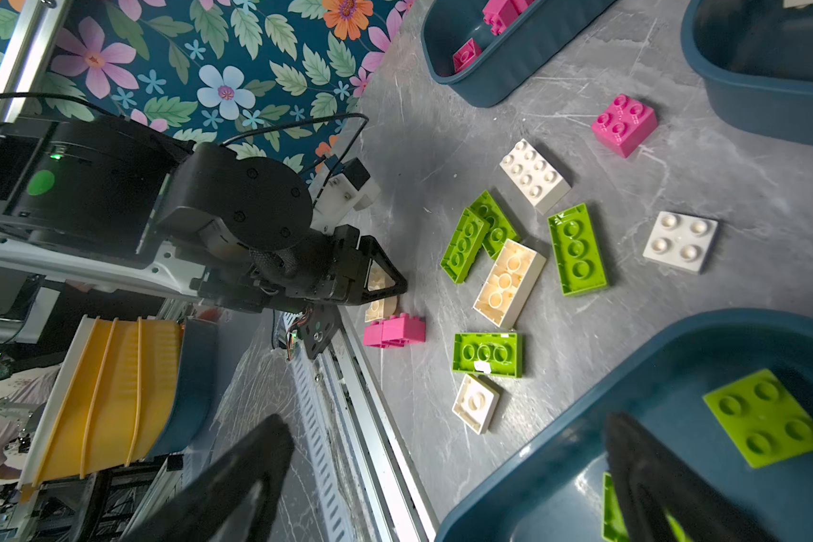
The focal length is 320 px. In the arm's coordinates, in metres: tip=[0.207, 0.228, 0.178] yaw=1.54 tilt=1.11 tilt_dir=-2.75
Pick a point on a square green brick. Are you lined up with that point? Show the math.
Square green brick: at (767, 424)
Spot straight below the gripper: (565, 428)
Error right in the picture: about 0.078 m
Error up in the picture: about 0.001 m
Picture right, in the arm's axes = (cos(yaw), sin(yaw)) = (cos(1.54), sin(1.54)) = (0.031, 1.000)
Picture up, in the arm's axes = (-sin(yaw), cos(yaw)) = (-1.000, 0.031)
Move = error right * picture right + error up * picture up = 0.078 * (0.031, 1.000) + 0.001 * (-1.000, 0.031) = (0.001, 0.078) m
Goal = tip + move = (0.207, 0.228) + (0.001, 0.078) = (0.208, 0.306) m
Distance to move = sqrt(0.001^2 + 0.078^2) = 0.078 m
Lined up (within 0.02 m)? 0.078 >= 0.02, so no
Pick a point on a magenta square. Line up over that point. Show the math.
Magenta square: at (628, 120)
Spot straight below the gripper: (565, 428)
Error right in the picture: about 0.068 m
Error up in the picture: about 0.190 m
Picture right, in the arm's axes = (cos(yaw), sin(yaw)) = (cos(1.54), sin(1.54)) = (0.031, 1.000)
Picture up, in the arm's axes = (-sin(yaw), cos(yaw)) = (-1.000, 0.031)
Move = error right * picture right + error up * picture up = 0.068 * (0.031, 1.000) + 0.190 * (-1.000, 0.031) = (-0.188, 0.074) m
Goal = tip + move = (0.207, 0.228) + (-0.188, 0.074) = (0.019, 0.302) m
Distance to move = sqrt((-0.188)^2 + 0.074^2) = 0.202 m
Lined up already (within 0.02 m)? 0.202 >= 0.02, so no
